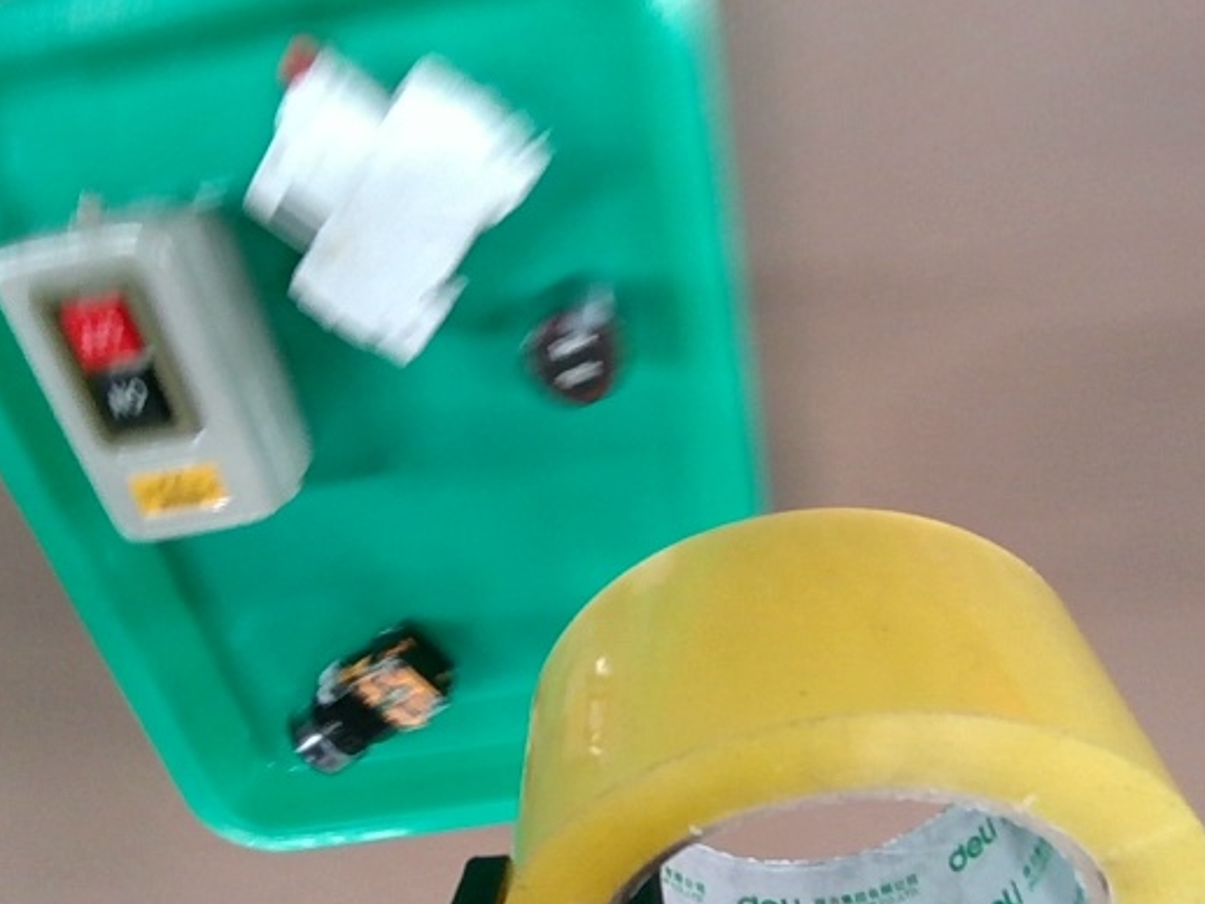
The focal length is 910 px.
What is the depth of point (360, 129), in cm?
25.7
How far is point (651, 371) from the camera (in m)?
0.325
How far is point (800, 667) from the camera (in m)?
0.117
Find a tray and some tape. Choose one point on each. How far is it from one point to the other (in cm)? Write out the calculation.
Tray: at (469, 504), depth ≈ 35.4 cm
Tape: at (802, 660), depth ≈ 11.8 cm
Difference across the image ≈ 9.1 cm
Depth difference = 35.4 - 11.8 = 23.6 cm
Distance = √(difference across the image² + depth difference²) = √(9.1² + 23.6²) = 25.3 cm
